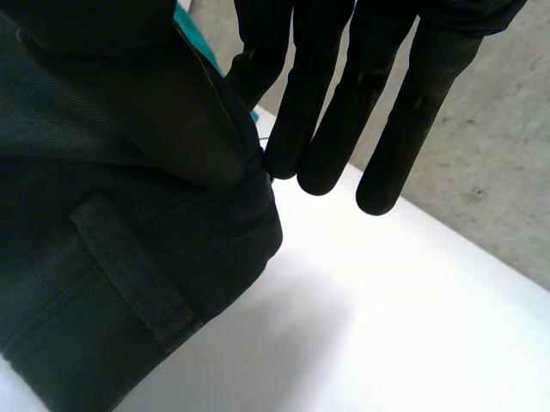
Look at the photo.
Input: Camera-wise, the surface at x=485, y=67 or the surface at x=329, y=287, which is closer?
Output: the surface at x=329, y=287
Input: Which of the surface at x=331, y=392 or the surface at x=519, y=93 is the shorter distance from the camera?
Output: the surface at x=331, y=392
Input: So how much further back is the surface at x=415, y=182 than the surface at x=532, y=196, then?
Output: 9.7 cm
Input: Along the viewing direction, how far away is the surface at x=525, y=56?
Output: 50.5 cm
